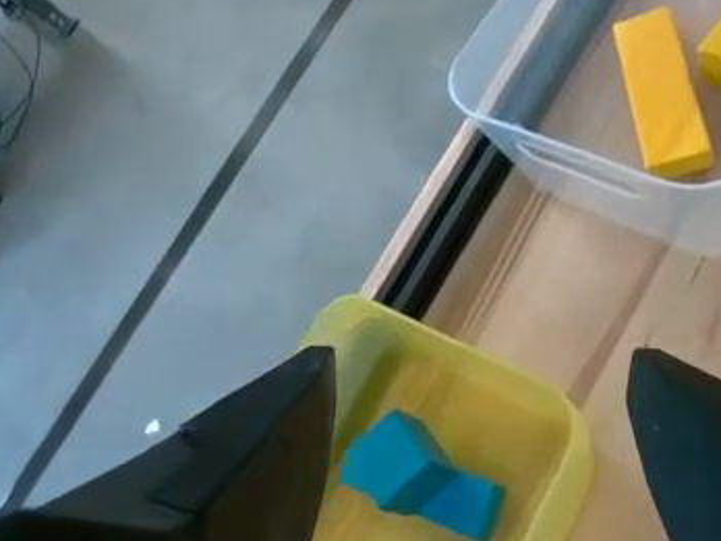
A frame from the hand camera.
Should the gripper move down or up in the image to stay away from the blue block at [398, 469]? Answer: up
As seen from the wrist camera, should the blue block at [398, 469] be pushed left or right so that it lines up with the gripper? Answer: right
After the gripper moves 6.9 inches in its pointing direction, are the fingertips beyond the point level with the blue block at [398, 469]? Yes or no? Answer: yes
